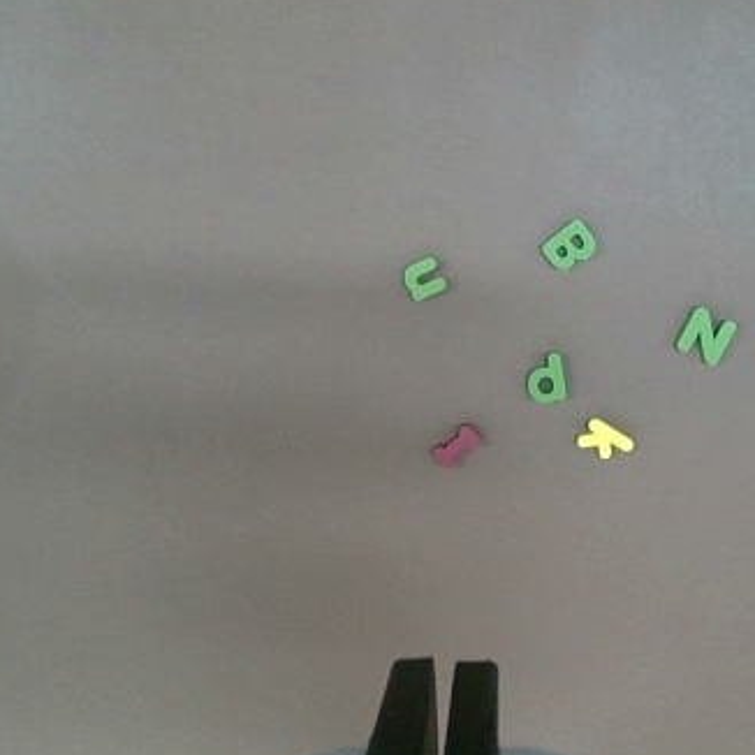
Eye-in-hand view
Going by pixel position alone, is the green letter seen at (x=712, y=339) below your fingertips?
no
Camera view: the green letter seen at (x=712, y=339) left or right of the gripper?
right
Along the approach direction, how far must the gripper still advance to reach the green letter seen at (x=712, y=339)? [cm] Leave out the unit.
40.4
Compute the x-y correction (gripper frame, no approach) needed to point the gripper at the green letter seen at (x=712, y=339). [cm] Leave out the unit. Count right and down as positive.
(14.5, -3.8)
